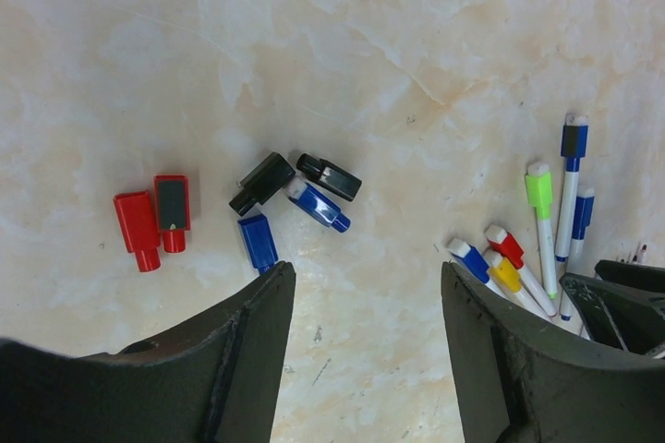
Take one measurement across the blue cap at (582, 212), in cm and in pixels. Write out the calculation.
Physical span: about 4.0 cm
Endpoints: (577, 239), (587, 188)
Span in the image = sqrt((587 - 577)^2 + (239 - 188)^2) = 52 px
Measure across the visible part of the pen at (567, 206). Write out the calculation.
Physical span: about 11.0 cm
Endpoints: (562, 261), (576, 115)
Span in the image = sqrt((576 - 562)^2 + (261 - 115)^2) = 147 px
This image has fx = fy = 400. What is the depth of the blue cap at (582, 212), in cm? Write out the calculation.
Distance = focal length * physical span / span in the image = 400 * 4.0 / 52 = 30.8 cm
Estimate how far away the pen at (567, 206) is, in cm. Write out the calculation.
Distance = focal length * physical span / span in the image = 400 * 11.0 / 147 = 29.9 cm
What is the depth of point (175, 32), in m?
0.165
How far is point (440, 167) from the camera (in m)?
0.243
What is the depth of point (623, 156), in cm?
32.7
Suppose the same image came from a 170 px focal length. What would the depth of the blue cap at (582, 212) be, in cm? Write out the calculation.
Distance = focal length * physical span / span in the image = 170 * 4.0 / 52 = 13.1 cm
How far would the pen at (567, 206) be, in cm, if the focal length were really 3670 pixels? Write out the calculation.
Distance = focal length * physical span / span in the image = 3670 * 11.0 / 147 = 274.6 cm
